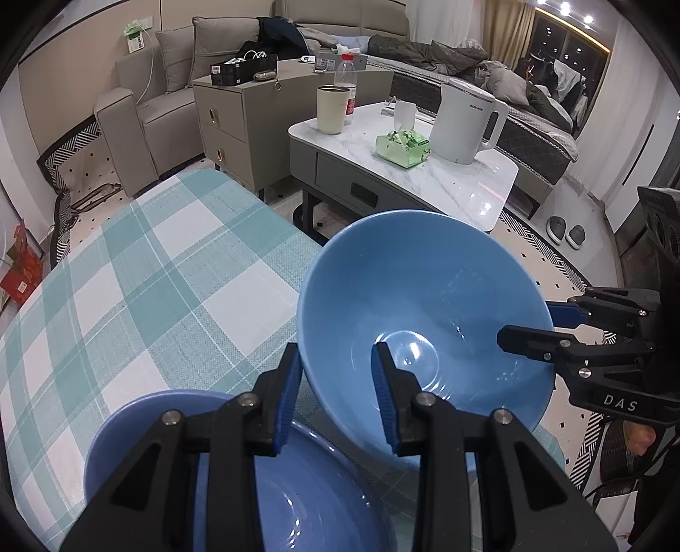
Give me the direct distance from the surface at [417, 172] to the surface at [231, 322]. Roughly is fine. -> Somewhere around 52 centimeters.
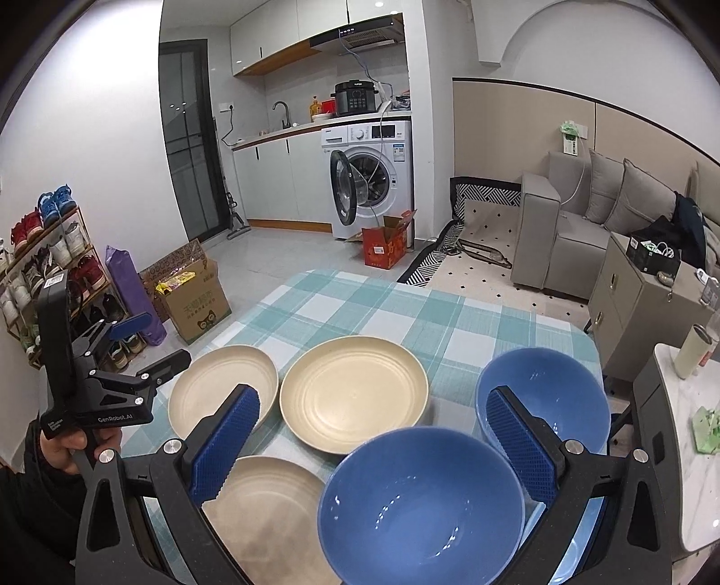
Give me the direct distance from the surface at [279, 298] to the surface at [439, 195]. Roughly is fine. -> Somewhere around 140 centimeters.
